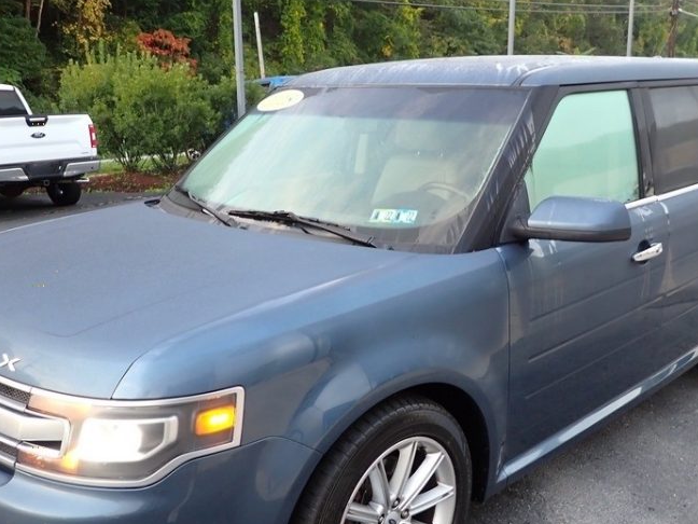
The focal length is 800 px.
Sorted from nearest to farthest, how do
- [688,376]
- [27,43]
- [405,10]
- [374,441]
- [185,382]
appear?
[185,382] → [374,441] → [688,376] → [27,43] → [405,10]

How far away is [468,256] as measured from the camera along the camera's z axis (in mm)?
2650

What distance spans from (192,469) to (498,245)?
4.34ft

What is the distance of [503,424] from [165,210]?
1.66m

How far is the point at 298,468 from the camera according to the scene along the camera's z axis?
6.87 feet

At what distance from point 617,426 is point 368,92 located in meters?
2.16

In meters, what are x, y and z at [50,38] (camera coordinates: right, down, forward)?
(-13.48, -10.06, 36.30)

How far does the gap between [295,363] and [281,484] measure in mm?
317

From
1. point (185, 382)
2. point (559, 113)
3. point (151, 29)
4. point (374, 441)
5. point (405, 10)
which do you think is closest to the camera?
point (185, 382)

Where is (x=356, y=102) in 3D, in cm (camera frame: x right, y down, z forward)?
(3, -66, 337)

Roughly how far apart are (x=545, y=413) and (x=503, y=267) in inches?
25.8

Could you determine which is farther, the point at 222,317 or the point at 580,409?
the point at 580,409

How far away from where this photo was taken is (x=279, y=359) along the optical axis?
2.07 m

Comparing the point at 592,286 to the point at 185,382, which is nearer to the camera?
the point at 185,382

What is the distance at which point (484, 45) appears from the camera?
57158mm

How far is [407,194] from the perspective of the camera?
2908 millimetres

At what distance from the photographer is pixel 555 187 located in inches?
120

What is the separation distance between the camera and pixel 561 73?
3.12 metres

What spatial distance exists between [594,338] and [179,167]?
47.0 feet

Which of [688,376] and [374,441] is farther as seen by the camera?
[688,376]

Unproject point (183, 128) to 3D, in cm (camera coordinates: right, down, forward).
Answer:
(-328, -263, 1593)

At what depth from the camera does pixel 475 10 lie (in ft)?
191

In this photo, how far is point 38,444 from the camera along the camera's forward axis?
199cm
